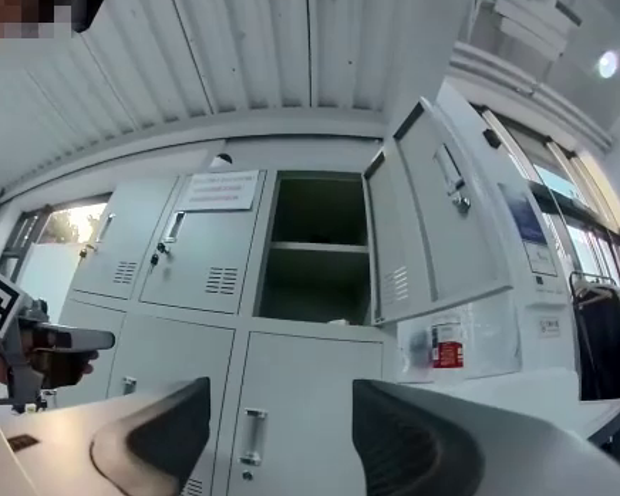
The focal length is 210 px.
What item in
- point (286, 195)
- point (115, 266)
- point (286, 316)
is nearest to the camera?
point (115, 266)

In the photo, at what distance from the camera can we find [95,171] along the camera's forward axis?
1.411 m

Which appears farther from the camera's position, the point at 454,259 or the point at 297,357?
the point at 297,357

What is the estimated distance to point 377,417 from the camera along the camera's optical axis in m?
0.067

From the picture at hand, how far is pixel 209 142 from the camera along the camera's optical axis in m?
1.440

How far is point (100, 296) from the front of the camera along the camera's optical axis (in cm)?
40.1

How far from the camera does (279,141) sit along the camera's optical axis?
1.463 m

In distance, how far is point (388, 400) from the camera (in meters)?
0.065

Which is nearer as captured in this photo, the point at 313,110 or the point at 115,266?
the point at 115,266

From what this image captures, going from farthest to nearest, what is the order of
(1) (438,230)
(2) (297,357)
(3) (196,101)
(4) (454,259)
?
1. (3) (196,101)
2. (2) (297,357)
3. (1) (438,230)
4. (4) (454,259)

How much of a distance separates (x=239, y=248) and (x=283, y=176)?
0.266 m

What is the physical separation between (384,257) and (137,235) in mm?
649

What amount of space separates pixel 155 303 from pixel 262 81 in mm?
1537

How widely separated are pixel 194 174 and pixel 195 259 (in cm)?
32.0

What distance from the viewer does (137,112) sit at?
130.8cm

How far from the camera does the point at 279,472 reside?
25.6 centimetres

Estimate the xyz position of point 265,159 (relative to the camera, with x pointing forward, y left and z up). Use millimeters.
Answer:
(1361, 280, 585)

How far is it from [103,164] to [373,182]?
92.59 inches

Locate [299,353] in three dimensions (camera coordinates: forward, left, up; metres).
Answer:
(0.371, 0.016, -0.195)

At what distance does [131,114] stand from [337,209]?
1.918 metres

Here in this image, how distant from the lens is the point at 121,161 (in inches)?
56.34

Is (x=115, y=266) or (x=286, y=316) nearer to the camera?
(x=115, y=266)

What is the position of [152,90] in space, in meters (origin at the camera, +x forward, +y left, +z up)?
(1.186, 1.105, 1.235)
